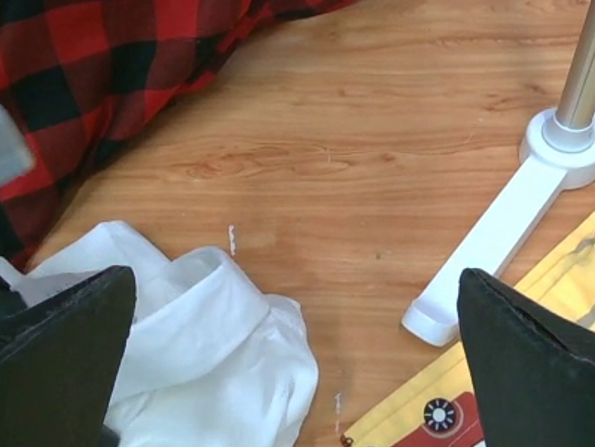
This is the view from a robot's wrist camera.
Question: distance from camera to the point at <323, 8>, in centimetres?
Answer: About 54.9 cm.

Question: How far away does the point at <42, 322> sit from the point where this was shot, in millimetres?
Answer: About 107 mm.

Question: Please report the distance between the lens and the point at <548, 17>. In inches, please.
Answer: About 20.2 in.

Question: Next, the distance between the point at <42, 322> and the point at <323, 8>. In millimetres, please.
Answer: About 501 mm.

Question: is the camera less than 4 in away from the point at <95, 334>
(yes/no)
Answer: No.

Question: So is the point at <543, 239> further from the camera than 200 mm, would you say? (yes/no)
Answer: Yes.

